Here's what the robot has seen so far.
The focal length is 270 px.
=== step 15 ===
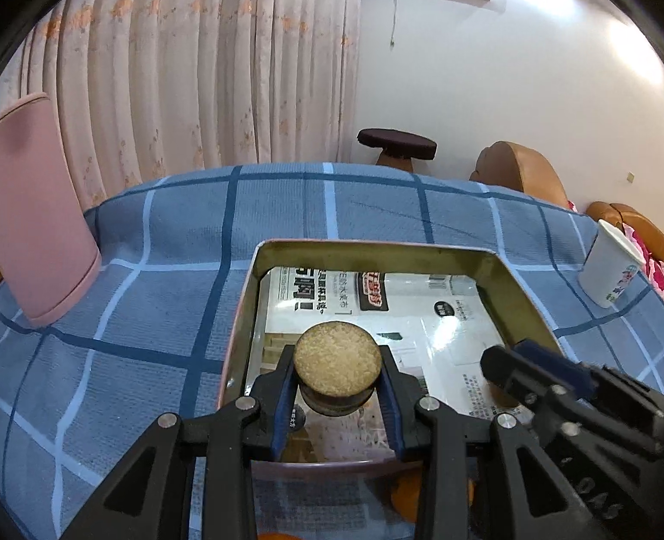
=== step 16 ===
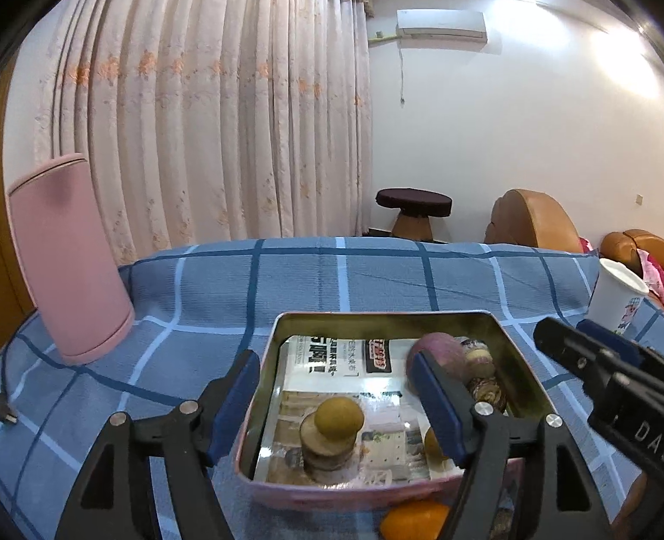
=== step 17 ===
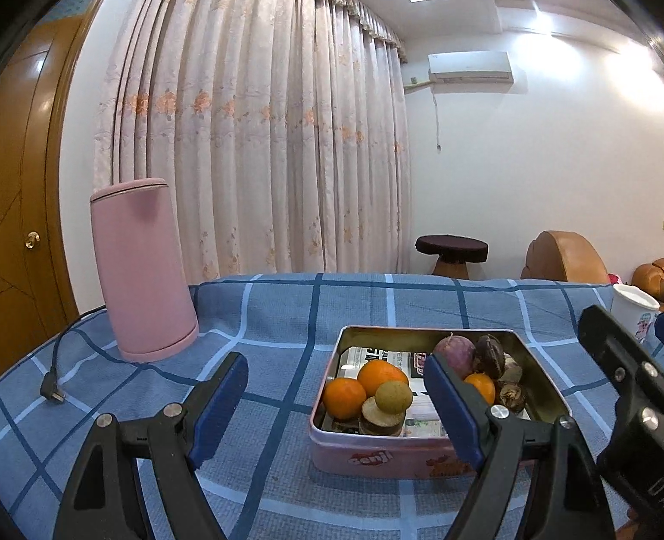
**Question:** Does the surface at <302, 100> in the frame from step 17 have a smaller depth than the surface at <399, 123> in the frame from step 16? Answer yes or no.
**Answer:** yes

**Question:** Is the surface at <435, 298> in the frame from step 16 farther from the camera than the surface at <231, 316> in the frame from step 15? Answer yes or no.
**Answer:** yes

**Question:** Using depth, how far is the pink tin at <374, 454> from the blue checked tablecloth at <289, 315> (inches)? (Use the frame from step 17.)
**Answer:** 9.6

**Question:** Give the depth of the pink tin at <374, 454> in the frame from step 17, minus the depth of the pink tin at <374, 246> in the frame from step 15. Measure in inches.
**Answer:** -2.7

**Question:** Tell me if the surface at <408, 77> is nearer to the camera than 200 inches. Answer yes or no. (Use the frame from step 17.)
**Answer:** yes

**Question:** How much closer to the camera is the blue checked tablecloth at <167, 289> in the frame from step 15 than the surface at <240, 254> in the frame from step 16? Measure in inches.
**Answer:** 4.5

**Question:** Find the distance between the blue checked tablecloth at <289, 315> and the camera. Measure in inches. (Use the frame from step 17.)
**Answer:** 13.9

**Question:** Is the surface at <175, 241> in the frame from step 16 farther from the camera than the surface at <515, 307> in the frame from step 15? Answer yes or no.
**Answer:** yes

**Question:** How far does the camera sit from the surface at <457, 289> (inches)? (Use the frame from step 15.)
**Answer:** 8.7

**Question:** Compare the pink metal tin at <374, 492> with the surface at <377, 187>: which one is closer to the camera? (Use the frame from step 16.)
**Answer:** pink metal tin at <374, 492>

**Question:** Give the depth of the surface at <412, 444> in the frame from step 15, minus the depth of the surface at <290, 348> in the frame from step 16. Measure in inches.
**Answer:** -6.6

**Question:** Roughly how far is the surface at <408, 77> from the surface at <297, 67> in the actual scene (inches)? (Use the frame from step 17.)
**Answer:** 63.7

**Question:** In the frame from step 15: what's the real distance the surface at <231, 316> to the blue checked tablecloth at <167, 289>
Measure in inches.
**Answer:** 3.0

